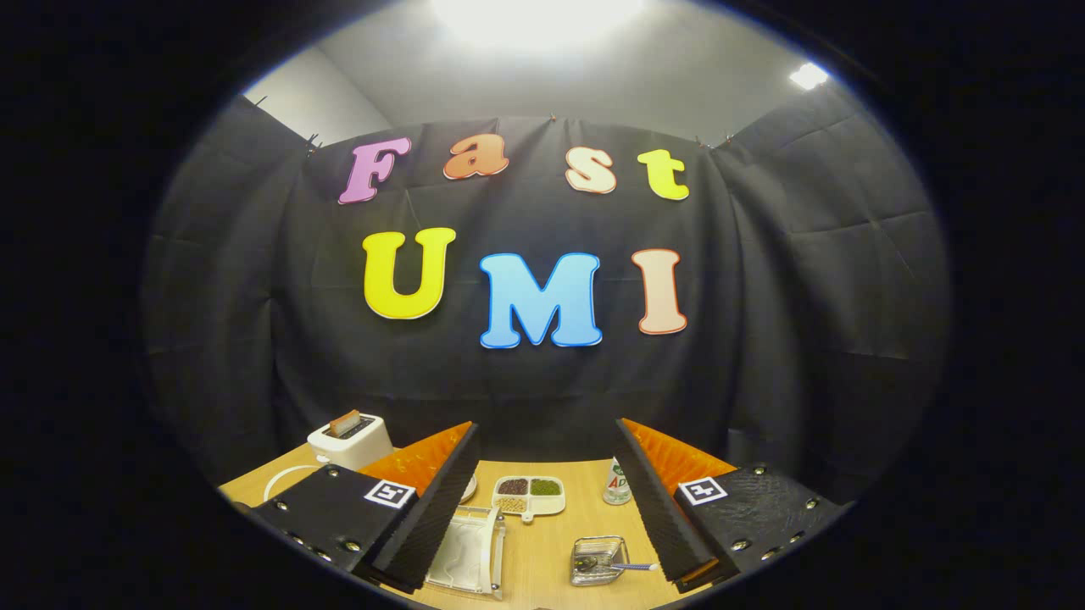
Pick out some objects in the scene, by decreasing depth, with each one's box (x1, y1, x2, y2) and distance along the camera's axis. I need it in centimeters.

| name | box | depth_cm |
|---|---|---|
| blue letter M | [480, 252, 602, 348] | 75.5 |
| orange letter A | [443, 134, 509, 180] | 75.0 |
| yellow letter U | [362, 228, 456, 319] | 70.1 |
| purple letter F | [339, 137, 411, 204] | 68.8 |
| white toaster | [308, 412, 393, 470] | 44.7 |
| white compartment tray | [492, 475, 566, 524] | 44.5 |
| white green can | [603, 458, 632, 505] | 43.3 |

